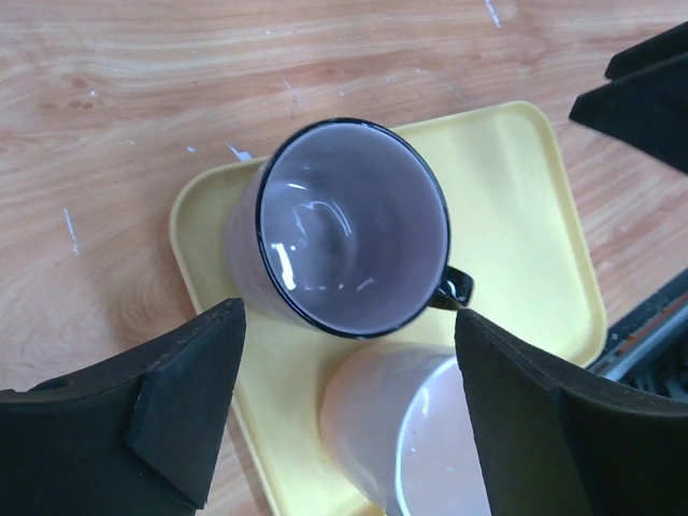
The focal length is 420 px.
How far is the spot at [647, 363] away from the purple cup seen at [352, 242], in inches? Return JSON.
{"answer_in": 13.6}
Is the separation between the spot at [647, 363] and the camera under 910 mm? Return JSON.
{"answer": true}
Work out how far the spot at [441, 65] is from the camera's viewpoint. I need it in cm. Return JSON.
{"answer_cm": 31.2}
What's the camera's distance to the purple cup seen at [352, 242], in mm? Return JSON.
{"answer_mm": 250}
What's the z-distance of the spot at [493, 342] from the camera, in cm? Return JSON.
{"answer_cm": 10.9}
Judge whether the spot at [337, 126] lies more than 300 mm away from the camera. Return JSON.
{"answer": false}
